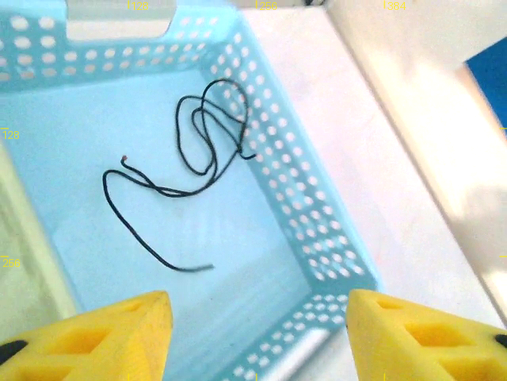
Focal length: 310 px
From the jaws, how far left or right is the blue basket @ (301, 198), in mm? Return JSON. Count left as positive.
{"left_mm": -42}
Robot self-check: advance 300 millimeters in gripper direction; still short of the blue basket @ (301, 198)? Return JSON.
{"value": false}
